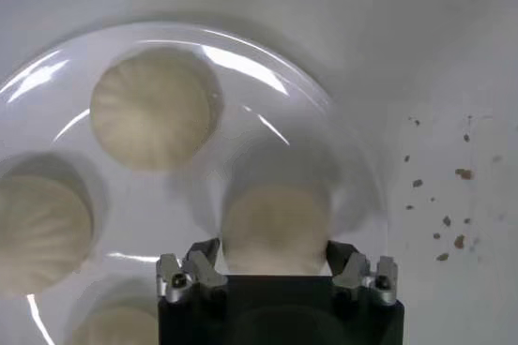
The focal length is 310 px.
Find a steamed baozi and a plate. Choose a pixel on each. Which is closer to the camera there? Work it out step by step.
Steamed baozi: pixel (22, 223), depth: about 18.3 cm
Plate: pixel (282, 141), depth: about 23.5 cm
Compare the depths: 18.3 < 23.5
Closer: steamed baozi
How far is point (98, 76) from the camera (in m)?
0.220
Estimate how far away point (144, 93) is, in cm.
19.7
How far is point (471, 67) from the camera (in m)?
0.256
